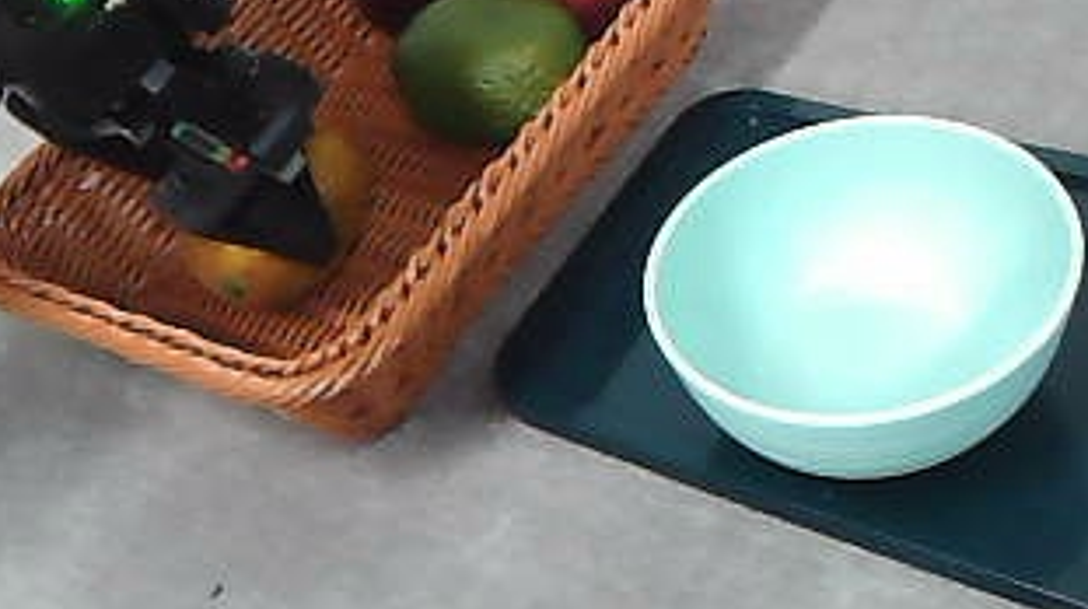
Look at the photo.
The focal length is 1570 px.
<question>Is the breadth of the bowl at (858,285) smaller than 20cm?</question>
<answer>Yes.</answer>
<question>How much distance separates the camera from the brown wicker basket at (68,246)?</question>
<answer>57.9cm.</answer>
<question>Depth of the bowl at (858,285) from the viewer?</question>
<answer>49.1cm.</answer>
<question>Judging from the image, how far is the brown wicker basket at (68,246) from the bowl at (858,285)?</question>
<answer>28.5cm.</answer>
